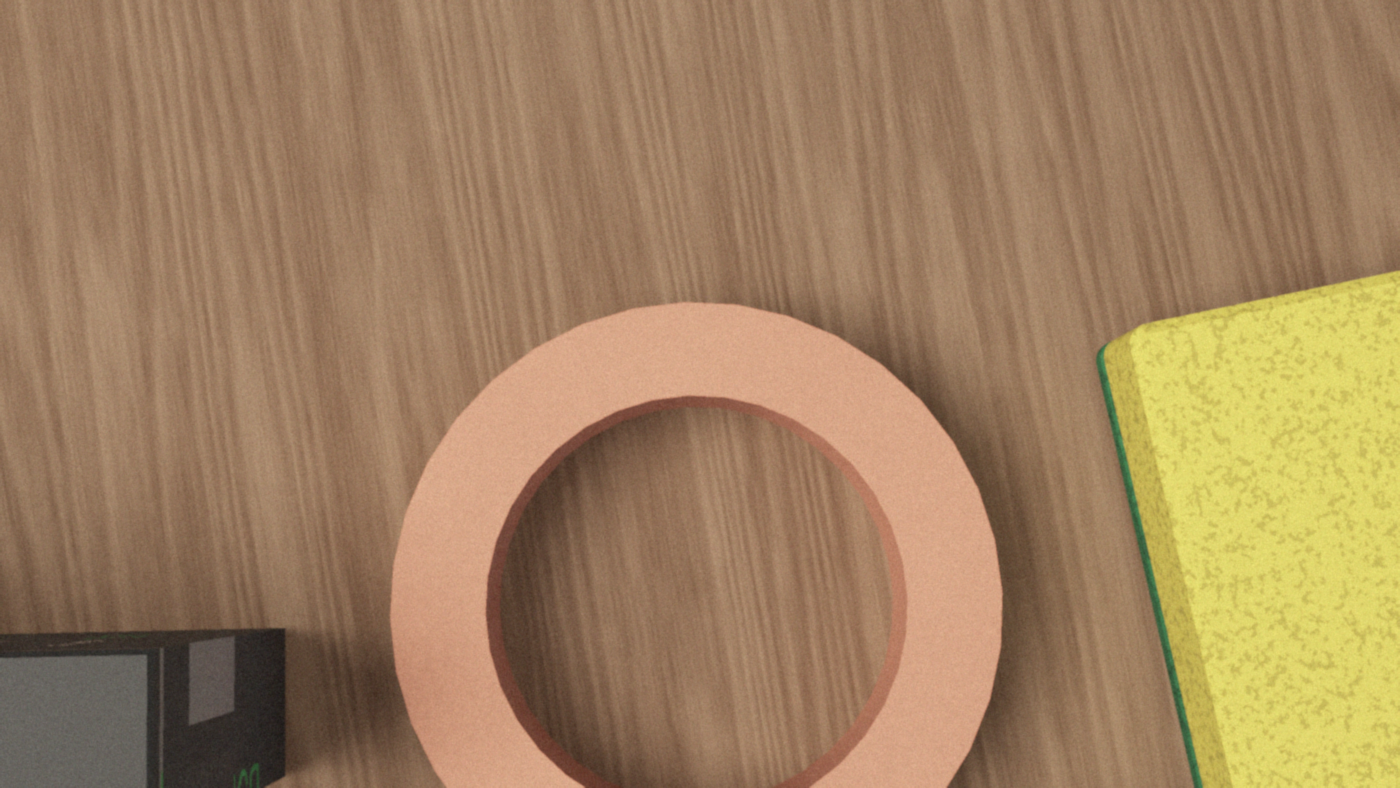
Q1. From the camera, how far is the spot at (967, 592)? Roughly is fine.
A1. I'd estimate 0.32 m.

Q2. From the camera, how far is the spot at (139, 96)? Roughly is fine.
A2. I'd estimate 0.36 m.

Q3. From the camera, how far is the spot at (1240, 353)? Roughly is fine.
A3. I'd estimate 0.32 m.

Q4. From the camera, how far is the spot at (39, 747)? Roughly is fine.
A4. I'd estimate 0.26 m.

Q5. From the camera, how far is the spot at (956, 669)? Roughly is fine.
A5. I'd estimate 0.32 m.

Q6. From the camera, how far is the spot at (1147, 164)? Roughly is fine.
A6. I'd estimate 0.36 m.

